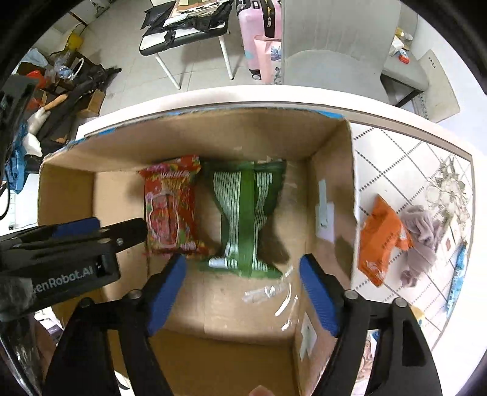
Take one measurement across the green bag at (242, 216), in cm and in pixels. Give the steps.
True size: about 11.6 cm
Edges: (240, 276), (244, 160)
Size in the image = sqrt((244 - 240)^2 + (276 - 160)^2) = 116 px
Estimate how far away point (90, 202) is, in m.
0.232
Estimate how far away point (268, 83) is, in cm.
80.6
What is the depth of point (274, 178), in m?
0.178
